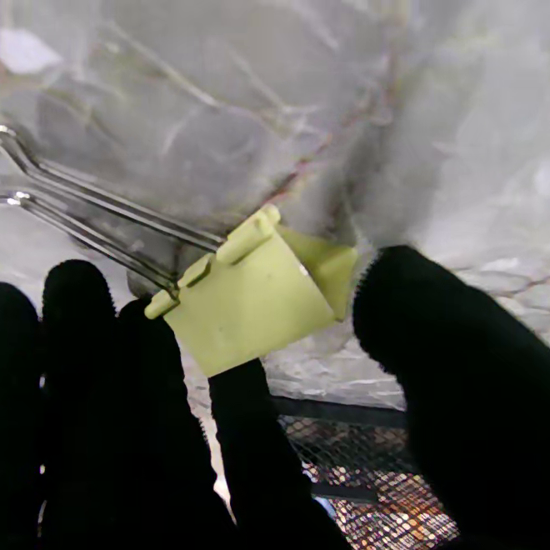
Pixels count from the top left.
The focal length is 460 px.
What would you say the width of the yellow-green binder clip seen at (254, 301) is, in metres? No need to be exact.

0.03 metres.

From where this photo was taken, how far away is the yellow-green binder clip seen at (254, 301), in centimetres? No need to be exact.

10 centimetres.

